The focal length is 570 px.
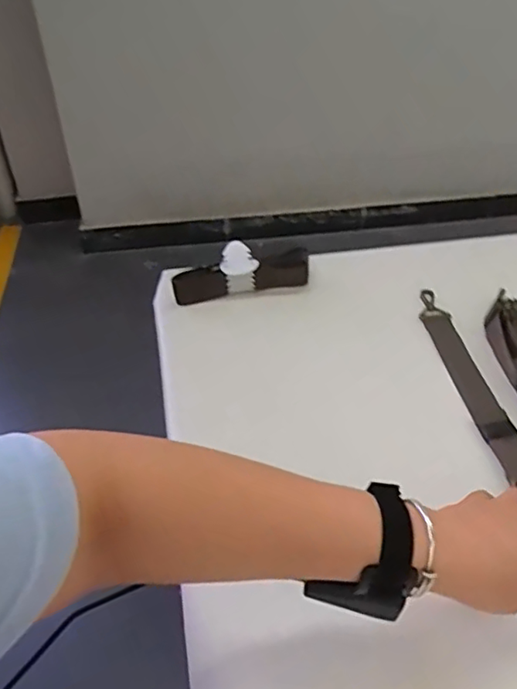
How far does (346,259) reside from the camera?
83.6cm

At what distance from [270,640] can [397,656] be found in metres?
0.095

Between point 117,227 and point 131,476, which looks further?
point 117,227

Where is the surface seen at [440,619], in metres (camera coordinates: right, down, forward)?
(0.137, 0.207, 0.432)

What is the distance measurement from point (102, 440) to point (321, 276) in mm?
538

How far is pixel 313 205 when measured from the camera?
236.2cm

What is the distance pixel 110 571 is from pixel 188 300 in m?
0.491

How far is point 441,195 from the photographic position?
264.3cm

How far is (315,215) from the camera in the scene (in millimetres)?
2454

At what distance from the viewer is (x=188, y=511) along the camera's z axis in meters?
0.332

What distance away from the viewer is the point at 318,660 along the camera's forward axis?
0.425 m

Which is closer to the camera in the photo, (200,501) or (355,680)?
(200,501)

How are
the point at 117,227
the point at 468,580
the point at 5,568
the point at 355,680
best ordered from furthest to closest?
1. the point at 117,227
2. the point at 355,680
3. the point at 468,580
4. the point at 5,568

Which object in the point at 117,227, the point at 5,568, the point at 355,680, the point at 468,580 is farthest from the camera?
the point at 117,227

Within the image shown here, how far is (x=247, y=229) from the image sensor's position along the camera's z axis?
8.201ft

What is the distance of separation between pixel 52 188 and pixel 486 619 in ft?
7.544

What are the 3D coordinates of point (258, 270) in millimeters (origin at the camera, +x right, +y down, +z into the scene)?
(0, -100, 773)

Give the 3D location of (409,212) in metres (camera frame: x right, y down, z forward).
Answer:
(0.682, -0.597, 2.555)

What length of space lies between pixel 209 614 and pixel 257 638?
0.137 feet

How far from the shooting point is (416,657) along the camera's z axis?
0.416 metres

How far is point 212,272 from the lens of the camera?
76.6cm

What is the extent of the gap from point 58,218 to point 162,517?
2.466 meters

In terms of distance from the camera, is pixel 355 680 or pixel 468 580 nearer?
pixel 468 580
